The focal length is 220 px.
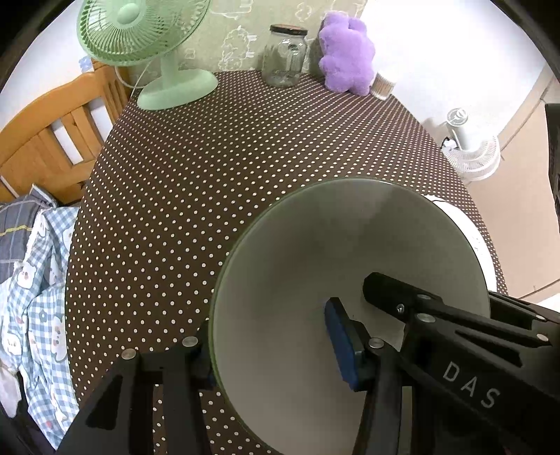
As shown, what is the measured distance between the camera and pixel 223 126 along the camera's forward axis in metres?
0.278

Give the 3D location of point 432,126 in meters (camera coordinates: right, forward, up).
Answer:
(0.632, 0.639, 0.492)

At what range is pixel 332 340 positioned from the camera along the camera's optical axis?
0.323 feet

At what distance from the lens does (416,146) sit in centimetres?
35.0

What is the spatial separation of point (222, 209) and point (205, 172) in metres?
0.060

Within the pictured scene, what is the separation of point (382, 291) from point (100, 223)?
11.18 inches

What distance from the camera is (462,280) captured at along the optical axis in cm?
8.1

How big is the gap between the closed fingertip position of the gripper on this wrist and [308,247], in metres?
0.042

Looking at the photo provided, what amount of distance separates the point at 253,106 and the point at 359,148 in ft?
0.624

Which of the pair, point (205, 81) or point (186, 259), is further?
point (205, 81)

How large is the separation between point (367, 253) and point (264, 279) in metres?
0.062

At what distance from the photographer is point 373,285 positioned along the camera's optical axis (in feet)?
0.370

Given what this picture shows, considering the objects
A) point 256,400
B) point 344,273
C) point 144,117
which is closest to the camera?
point 256,400

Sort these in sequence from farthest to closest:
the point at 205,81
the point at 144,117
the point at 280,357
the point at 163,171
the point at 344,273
the point at 205,81 > the point at 144,117 > the point at 163,171 > the point at 344,273 > the point at 280,357

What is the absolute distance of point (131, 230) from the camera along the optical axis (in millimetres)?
191

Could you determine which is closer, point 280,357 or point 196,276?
point 280,357

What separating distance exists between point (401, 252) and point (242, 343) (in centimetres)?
9.6

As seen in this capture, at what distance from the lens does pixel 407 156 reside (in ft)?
1.059

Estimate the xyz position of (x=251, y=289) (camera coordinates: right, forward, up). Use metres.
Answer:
(-0.012, 0.086, -0.019)

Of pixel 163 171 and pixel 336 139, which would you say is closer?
pixel 163 171

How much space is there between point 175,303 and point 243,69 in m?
0.523

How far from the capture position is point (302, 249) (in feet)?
0.348

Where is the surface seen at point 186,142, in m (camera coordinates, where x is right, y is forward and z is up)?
(-0.133, 0.254, 0.140)

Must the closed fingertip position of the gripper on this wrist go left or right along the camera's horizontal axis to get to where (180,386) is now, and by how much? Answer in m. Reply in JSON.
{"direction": "left", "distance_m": 0.032}

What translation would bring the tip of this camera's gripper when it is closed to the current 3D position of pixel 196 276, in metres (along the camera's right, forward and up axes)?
(-0.079, 0.055, 0.004)

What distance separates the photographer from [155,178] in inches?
8.83

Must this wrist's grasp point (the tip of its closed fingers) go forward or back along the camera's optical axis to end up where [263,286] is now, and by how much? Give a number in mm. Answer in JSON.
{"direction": "back", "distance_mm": 38}
